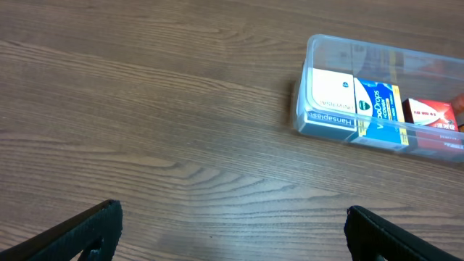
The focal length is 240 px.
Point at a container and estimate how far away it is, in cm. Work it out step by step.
Pixel: (345, 61)
Edges: (375, 146), (393, 47)
Size in pixels = √((393 - 375)² + (146 - 47)²) = 101 px
Actual size ≈ 15.2 cm
Depth = focal length × actual size / size in pixels = 240 × 15.2 / 101 = 36.1 cm
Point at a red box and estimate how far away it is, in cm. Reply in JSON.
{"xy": [428, 112], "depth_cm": 38.6}
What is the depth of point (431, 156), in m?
0.387
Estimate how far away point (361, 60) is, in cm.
37.5
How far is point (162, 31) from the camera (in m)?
0.458
